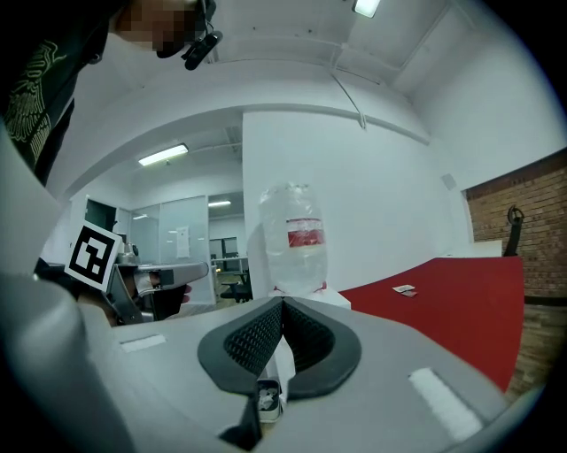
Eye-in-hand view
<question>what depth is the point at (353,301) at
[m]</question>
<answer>approximately 0.56 m</answer>
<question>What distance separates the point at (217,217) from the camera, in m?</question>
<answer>approximately 3.05 m</answer>
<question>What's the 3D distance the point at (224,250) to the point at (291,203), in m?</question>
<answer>approximately 3.01 m</answer>
